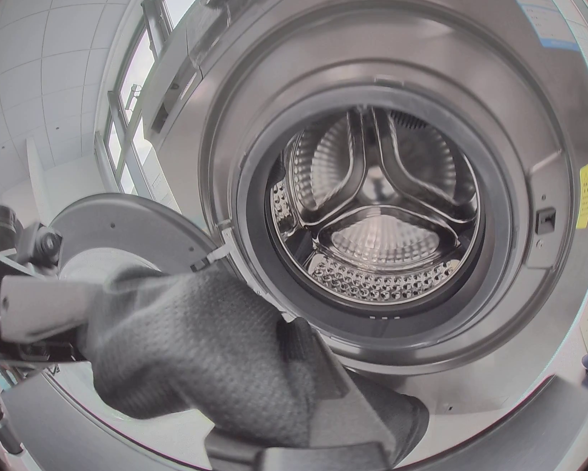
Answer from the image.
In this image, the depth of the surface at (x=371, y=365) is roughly 259 mm.
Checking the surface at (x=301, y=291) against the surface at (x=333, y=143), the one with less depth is the surface at (x=301, y=291).
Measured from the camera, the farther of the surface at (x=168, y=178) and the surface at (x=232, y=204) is the surface at (x=168, y=178).
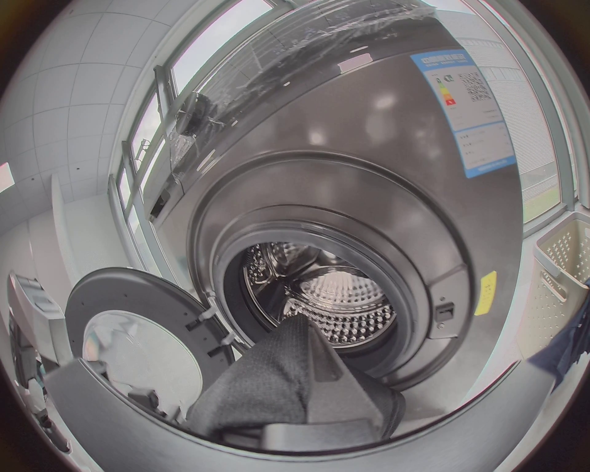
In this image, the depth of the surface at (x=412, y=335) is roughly 145 mm.
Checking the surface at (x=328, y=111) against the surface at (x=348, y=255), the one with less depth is the surface at (x=328, y=111).
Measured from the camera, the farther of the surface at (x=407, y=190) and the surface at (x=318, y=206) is the surface at (x=318, y=206).
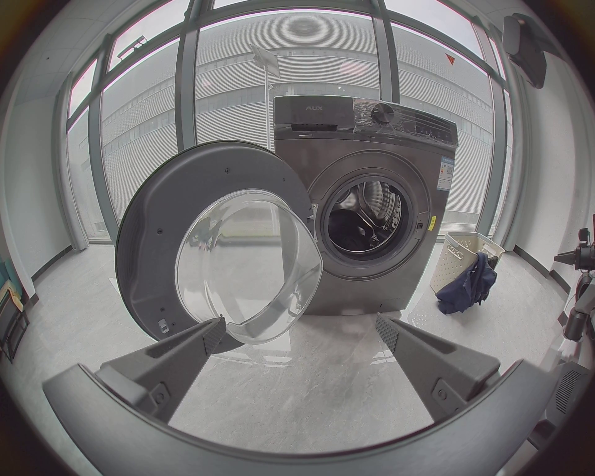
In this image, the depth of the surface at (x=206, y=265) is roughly 235 mm.
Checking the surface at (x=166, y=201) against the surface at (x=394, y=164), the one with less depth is the surface at (x=166, y=201).
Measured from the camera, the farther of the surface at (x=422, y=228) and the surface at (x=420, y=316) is the surface at (x=420, y=316).
